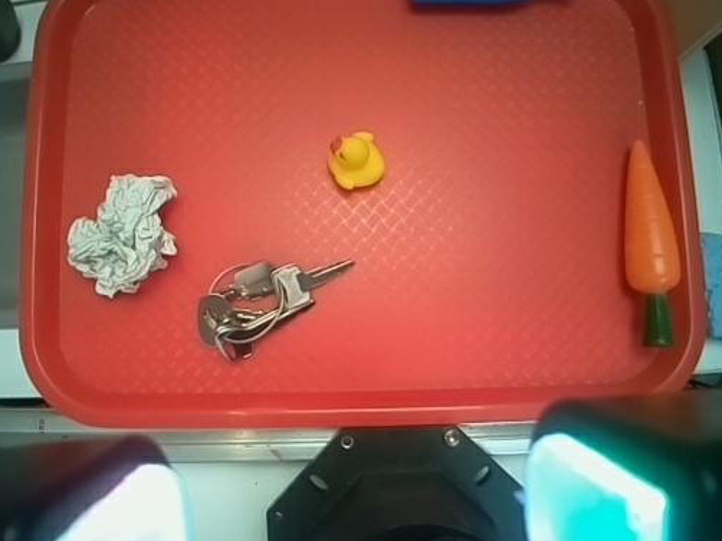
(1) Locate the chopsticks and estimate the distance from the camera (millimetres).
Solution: I don't see the chopsticks anywhere in the frame.
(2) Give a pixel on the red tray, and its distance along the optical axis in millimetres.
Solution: x=499, y=369, 286 mm
